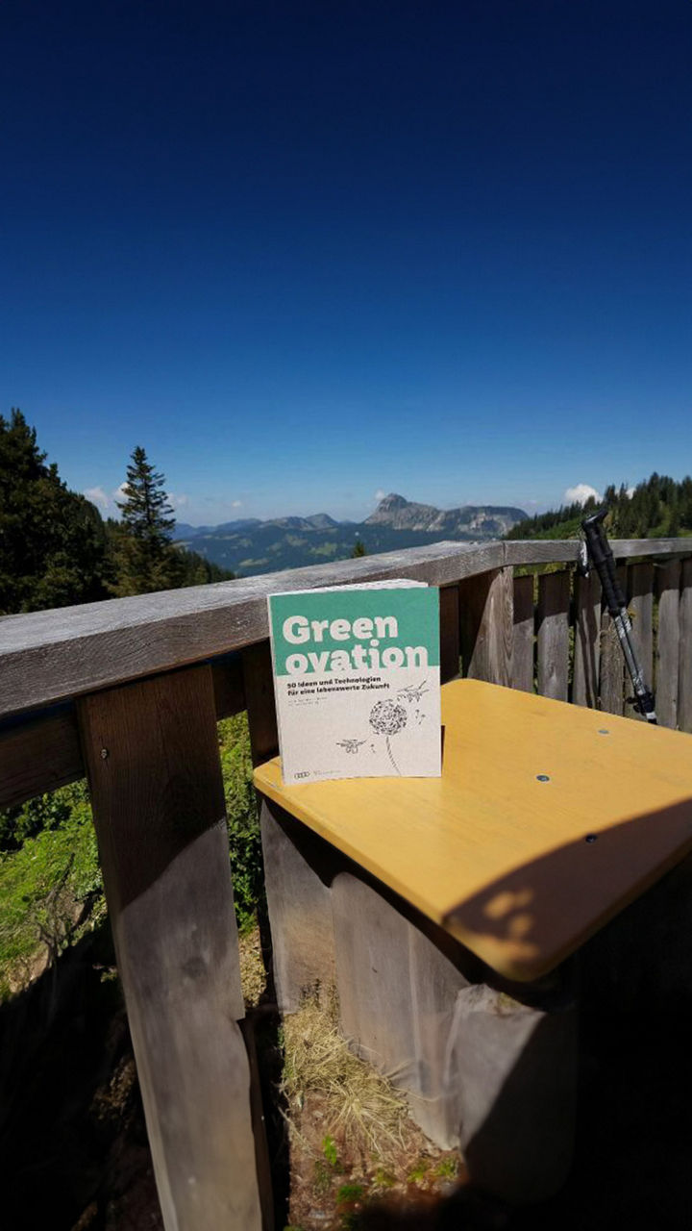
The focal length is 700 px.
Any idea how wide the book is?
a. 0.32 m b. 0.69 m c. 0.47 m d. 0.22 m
d
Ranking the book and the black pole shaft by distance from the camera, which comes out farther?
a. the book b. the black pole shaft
b
